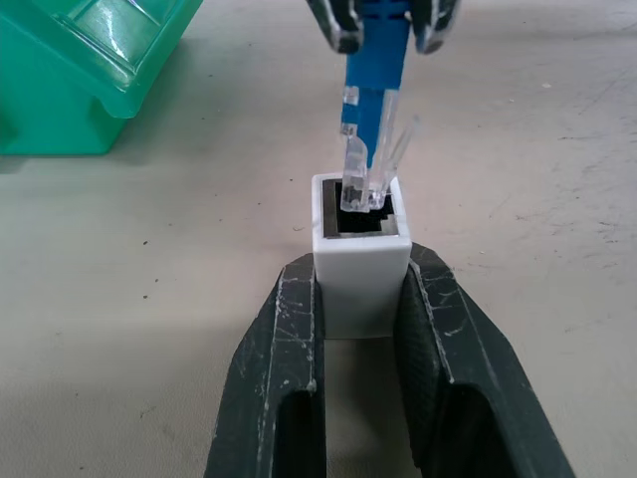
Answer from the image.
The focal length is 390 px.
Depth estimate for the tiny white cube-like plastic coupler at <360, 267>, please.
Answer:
About 0.075 m.
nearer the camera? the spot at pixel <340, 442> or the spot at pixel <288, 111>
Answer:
The spot at pixel <340, 442>.
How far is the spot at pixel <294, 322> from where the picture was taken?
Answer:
About 0.068 m.
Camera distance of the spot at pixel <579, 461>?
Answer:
About 0.071 m.
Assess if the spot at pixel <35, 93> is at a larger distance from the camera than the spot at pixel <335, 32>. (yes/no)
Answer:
Yes.
